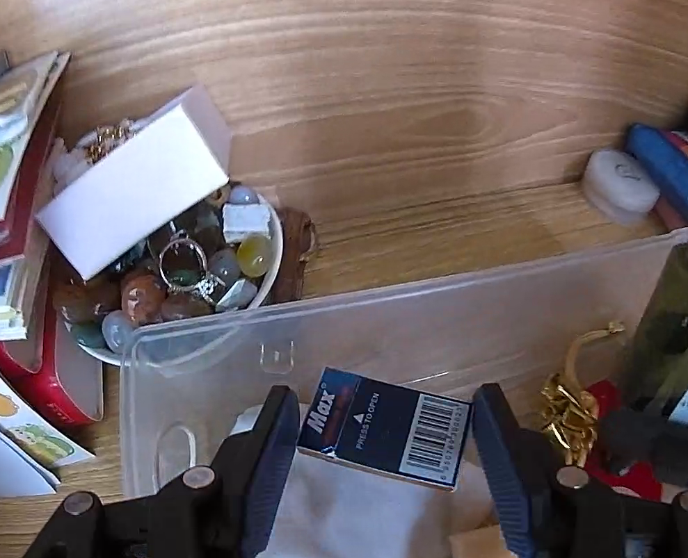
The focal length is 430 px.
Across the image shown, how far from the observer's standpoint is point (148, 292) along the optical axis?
151 mm

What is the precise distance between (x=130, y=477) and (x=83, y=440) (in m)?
0.103

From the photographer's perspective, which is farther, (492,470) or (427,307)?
(427,307)

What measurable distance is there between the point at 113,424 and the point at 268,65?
0.620ft

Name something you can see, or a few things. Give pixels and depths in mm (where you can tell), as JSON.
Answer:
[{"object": "gold chain", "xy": [569, 416]}, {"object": "dark blue Max staple box", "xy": [385, 437], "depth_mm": 111}, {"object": "clear plastic bin", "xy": [388, 319]}, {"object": "white cloth pouch", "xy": [346, 541], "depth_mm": 112}, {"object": "white box", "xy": [138, 187], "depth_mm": 133}]

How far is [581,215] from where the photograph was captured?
28.3cm

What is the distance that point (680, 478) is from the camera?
0.277ft

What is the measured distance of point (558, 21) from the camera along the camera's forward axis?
0.649ft

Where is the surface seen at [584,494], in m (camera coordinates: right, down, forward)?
(0.045, 0.041, 0.064)

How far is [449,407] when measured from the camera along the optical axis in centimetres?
11.5

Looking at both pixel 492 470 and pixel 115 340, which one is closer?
pixel 492 470

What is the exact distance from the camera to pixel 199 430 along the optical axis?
0.483 ft

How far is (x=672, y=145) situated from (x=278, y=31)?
28.9 centimetres

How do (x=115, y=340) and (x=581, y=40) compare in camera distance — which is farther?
(x=581, y=40)

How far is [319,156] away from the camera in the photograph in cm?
23.1

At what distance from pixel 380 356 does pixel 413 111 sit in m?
0.139

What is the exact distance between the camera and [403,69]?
20.5 cm

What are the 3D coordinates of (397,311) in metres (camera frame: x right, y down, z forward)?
(0.019, 0.011, 0.149)
